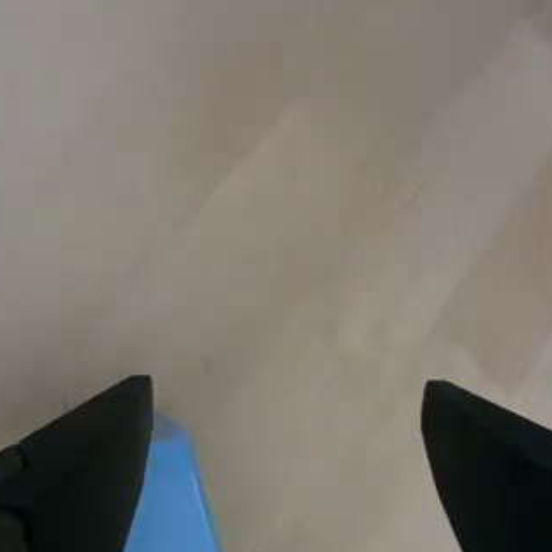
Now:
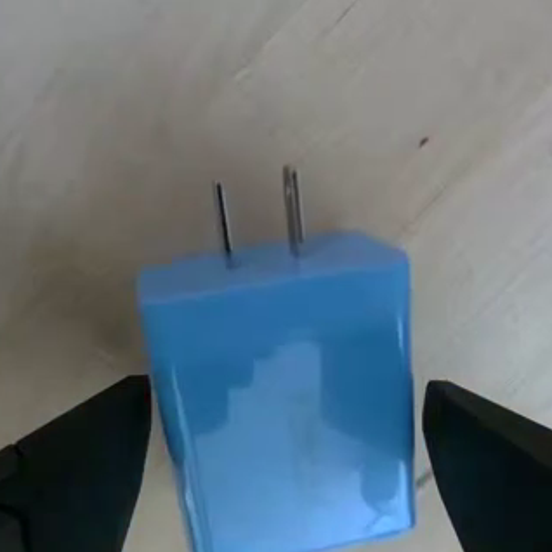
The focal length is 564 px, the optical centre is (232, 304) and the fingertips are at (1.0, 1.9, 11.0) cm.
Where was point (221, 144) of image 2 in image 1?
[89, 368]
